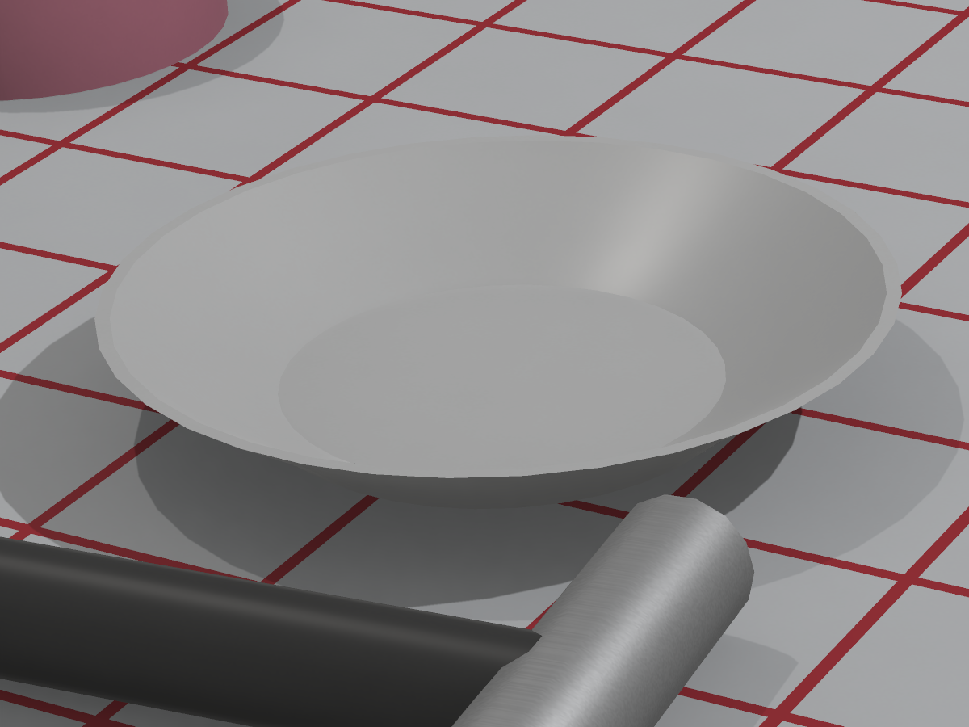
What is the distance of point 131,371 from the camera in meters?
0.780

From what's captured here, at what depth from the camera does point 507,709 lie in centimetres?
65.2

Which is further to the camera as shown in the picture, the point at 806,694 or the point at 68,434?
the point at 68,434

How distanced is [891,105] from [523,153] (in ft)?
0.374

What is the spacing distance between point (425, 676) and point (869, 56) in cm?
34.1

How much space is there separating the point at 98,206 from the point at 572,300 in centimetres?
12.8

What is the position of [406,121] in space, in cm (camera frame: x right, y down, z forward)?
(-1.8, -5.7, 94.8)

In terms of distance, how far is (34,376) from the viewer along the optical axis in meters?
0.833

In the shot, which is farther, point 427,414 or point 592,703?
point 427,414

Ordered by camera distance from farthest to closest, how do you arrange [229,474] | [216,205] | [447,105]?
1. [447,105]
2. [216,205]
3. [229,474]

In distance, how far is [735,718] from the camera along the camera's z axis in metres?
0.697

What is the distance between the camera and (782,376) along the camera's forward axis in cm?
79.2

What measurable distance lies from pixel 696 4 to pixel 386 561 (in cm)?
29.4

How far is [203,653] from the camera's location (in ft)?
2.258

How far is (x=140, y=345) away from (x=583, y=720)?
0.176 m

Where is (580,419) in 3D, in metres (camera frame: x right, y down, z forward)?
(0.019, 0.011, 0.794)

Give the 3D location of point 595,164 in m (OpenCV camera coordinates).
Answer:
(0.024, -0.043, 0.867)

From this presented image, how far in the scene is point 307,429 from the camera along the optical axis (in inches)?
31.34

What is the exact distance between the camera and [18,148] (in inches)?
37.20

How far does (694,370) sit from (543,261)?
5.8cm

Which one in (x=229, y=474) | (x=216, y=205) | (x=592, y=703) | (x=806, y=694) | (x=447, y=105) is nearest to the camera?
(x=592, y=703)

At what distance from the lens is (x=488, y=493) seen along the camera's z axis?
2.485 ft

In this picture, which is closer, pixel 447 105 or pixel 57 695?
pixel 57 695
